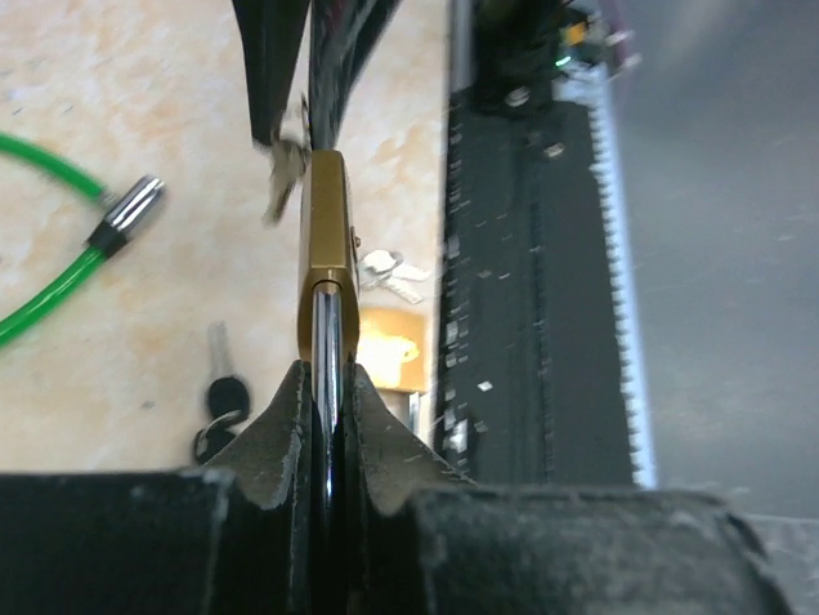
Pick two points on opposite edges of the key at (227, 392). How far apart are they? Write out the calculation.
Physical span ≈ 5.5 cm
Opposite edges: (227, 335), (227, 426)
Span in the image = 426 - 335 = 91 px
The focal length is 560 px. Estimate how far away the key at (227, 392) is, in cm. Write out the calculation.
Depth = focal length * physical span / span in the image = 560 * 5.5 / 91 = 33.8 cm
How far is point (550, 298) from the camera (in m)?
0.37
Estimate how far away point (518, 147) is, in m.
0.42
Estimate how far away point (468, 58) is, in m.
0.46
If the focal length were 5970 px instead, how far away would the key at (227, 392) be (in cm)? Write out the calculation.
Depth = focal length * physical span / span in the image = 5970 * 5.5 / 91 = 360.8 cm
